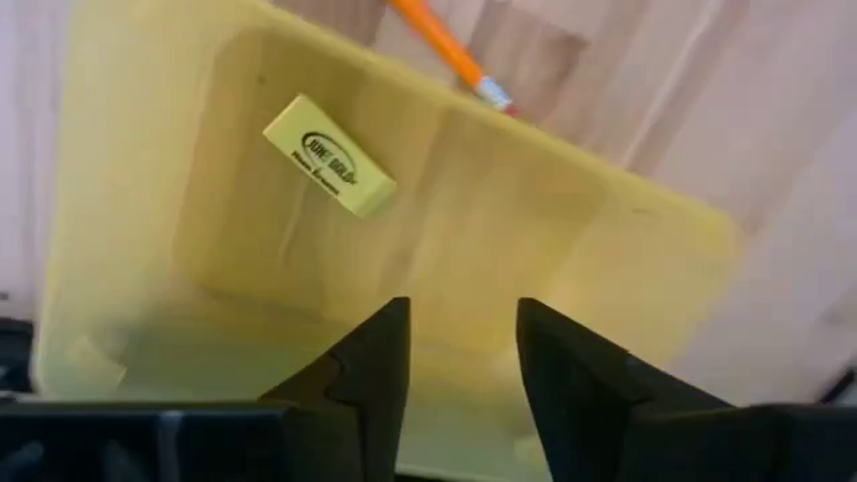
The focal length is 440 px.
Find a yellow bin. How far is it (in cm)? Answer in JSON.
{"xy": [121, 308], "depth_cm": 18.3}
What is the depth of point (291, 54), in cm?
15.4
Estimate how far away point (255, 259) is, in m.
0.19
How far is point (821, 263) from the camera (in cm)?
24.8
